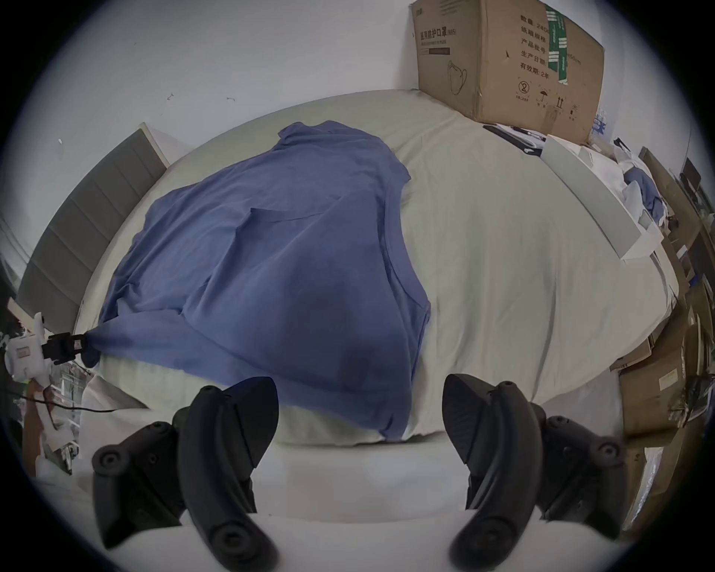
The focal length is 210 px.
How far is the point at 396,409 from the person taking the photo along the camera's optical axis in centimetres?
15.0

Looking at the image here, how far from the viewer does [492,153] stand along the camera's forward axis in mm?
286

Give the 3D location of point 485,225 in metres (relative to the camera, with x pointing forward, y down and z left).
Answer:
(0.201, -0.068, -0.141)

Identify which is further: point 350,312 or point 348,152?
point 348,152

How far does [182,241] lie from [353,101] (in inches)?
29.26

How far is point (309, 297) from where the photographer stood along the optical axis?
0.648 feet

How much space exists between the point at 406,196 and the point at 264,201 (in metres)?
0.192

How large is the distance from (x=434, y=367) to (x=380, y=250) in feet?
0.366

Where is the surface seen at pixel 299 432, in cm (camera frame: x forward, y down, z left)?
(13.5, 11.3, 4.5)

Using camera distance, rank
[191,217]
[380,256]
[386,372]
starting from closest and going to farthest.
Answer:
[386,372] → [380,256] → [191,217]

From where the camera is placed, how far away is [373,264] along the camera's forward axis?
0.607 ft

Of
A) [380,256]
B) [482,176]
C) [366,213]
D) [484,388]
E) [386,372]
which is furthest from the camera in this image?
[482,176]

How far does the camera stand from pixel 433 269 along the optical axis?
0.182 m

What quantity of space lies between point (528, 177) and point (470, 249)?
232mm

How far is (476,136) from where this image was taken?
12.98 inches

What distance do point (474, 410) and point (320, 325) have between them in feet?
0.470

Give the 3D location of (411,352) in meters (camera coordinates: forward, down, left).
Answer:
(0.158, 0.052, -0.043)

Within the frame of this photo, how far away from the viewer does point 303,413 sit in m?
0.154

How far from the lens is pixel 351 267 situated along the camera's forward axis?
21.0 centimetres

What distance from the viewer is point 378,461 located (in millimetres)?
116

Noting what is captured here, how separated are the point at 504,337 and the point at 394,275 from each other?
0.355ft

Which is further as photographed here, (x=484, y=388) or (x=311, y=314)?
(x=311, y=314)
